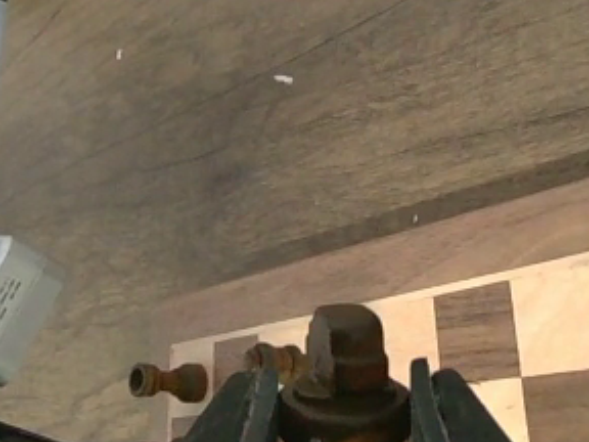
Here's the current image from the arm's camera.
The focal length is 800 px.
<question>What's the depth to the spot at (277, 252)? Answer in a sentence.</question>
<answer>The camera sees the spot at (277, 252) at a depth of 37.9 cm.</answer>
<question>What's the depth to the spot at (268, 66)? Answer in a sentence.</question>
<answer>The camera sees the spot at (268, 66) at a depth of 40.9 cm.</answer>
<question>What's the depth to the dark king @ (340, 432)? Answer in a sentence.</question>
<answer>The camera sees the dark king @ (340, 432) at a depth of 9.4 cm.</answer>
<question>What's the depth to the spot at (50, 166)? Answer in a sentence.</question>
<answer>The camera sees the spot at (50, 166) at a depth of 58.1 cm.</answer>
